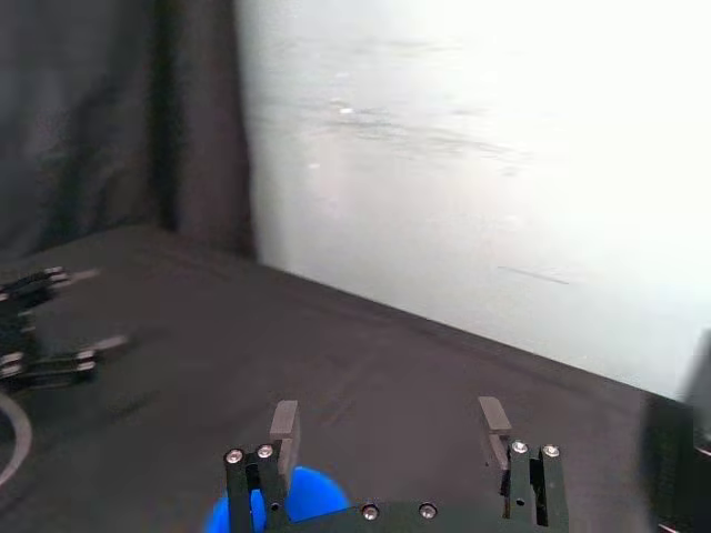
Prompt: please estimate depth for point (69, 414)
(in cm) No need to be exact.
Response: Estimated at 40 cm.

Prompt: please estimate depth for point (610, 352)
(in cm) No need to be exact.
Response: Estimated at 68 cm.

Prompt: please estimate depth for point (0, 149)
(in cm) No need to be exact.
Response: Estimated at 63 cm.

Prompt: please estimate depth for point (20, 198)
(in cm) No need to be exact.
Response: Estimated at 67 cm.

